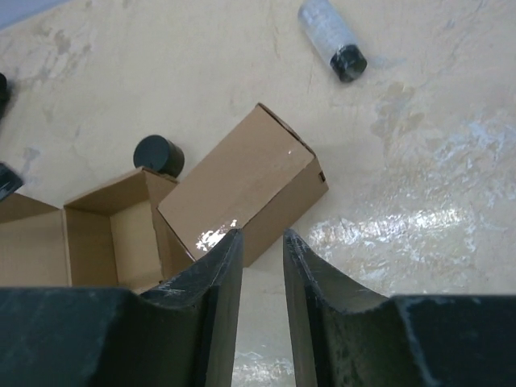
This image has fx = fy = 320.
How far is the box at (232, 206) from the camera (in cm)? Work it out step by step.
Physical span ≈ 10.9 cm
Edges: (187, 251), (301, 139)
Span in pixels = √((301 - 187)² + (251 - 139)²) = 160 px
Depth = focal length · physical span / span in pixels = 320 · 10.9 / 160 = 21.8 cm
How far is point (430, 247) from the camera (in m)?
0.27
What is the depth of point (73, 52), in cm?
45.4
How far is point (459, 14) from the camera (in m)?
0.30
